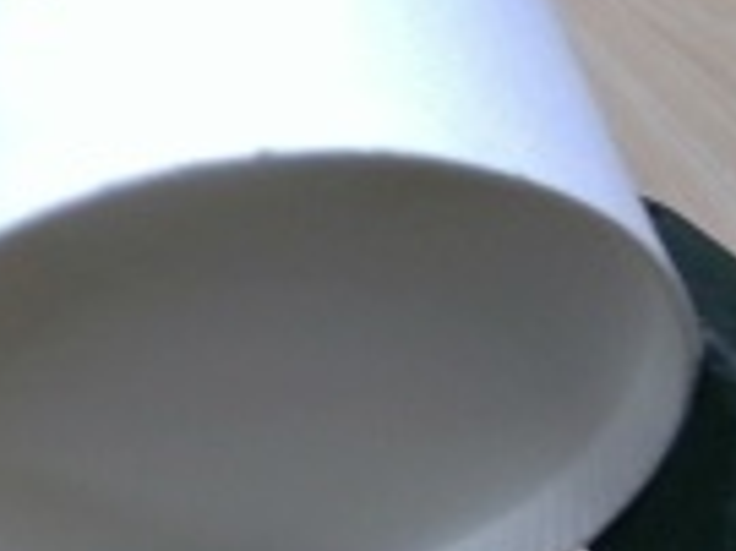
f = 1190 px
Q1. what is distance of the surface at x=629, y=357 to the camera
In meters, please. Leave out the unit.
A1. 0.074

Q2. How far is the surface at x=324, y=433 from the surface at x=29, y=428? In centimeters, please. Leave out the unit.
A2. 1.7

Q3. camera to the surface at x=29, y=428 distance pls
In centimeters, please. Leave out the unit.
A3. 6.5

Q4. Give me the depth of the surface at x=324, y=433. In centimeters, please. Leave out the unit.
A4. 7.2

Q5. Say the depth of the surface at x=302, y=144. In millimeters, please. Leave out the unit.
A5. 53

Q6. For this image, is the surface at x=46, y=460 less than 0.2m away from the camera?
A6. Yes

